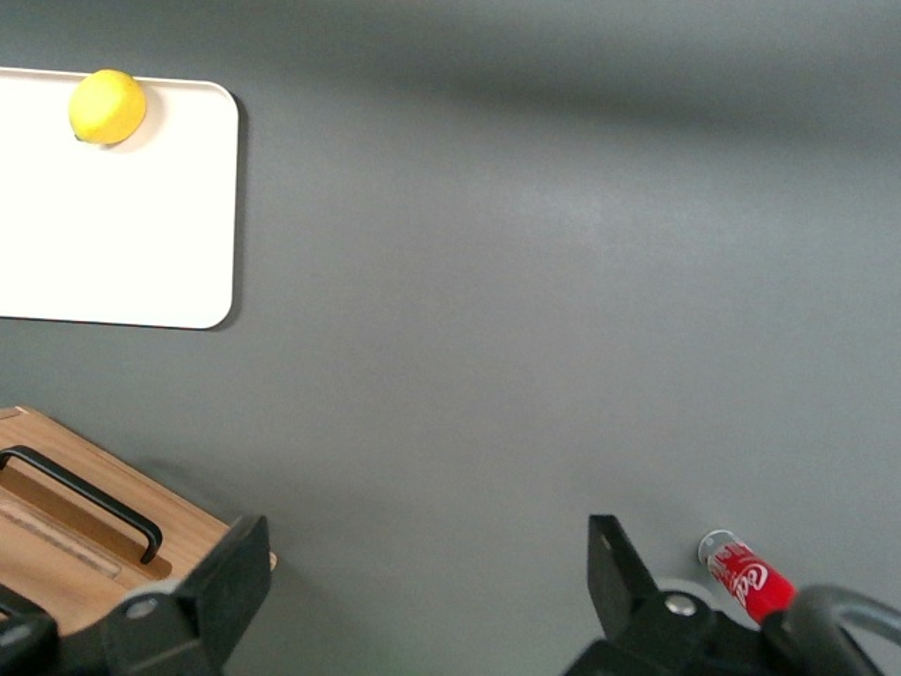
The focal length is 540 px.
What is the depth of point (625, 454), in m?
0.62
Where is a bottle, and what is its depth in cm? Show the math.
Location: (746, 575)
Opposite edges: (728, 590), (760, 557)
Span in the image = sqrt((760 - 728)^2 + (590 - 557)^2) = 46 px
True span ≈ 4.8 cm
Depth = focal length * true span / span in the image = 540 * 4.8 / 46 = 56.3 cm
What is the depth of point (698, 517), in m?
0.62
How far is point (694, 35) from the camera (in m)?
0.59
